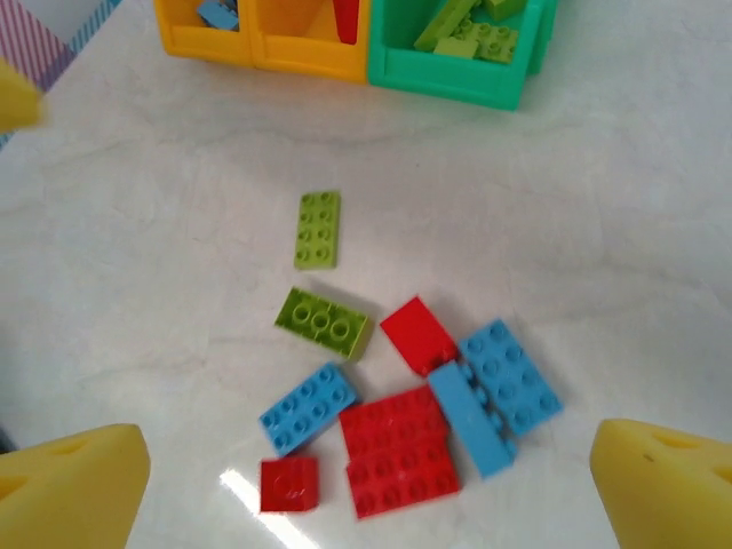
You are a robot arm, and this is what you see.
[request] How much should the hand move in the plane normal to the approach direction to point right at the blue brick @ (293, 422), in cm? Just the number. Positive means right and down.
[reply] (-4.6, 14.1)
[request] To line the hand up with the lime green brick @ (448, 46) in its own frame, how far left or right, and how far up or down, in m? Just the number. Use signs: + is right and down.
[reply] (0.064, -0.079)
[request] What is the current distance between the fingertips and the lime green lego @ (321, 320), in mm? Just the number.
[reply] 228
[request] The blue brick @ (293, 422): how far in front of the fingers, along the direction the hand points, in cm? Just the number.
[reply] 15.1
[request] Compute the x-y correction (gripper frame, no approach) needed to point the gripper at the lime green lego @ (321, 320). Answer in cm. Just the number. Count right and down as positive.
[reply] (-3.0, 9.7)
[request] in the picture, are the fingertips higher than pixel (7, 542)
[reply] yes
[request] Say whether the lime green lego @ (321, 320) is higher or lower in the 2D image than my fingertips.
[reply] higher
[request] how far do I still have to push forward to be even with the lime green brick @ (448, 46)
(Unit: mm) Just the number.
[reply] 316
